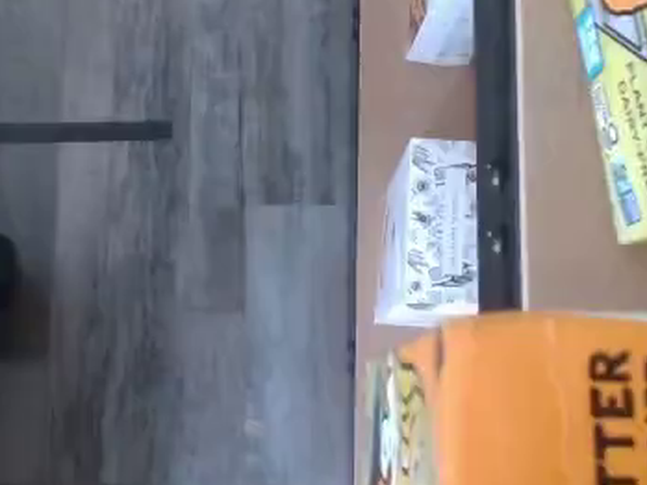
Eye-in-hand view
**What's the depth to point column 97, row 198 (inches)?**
about 40.9 inches

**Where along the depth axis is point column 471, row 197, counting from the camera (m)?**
about 0.798 meters

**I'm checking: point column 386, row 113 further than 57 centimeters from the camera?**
yes

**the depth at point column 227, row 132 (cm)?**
about 105.5 centimeters

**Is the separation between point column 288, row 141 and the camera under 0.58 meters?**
no

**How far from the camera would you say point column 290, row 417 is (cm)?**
about 101.4 centimeters

